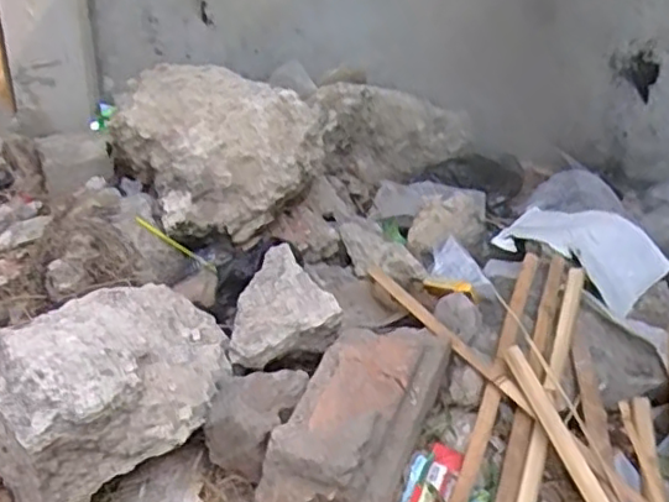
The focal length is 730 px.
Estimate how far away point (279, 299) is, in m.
1.075
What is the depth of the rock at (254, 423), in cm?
101.4
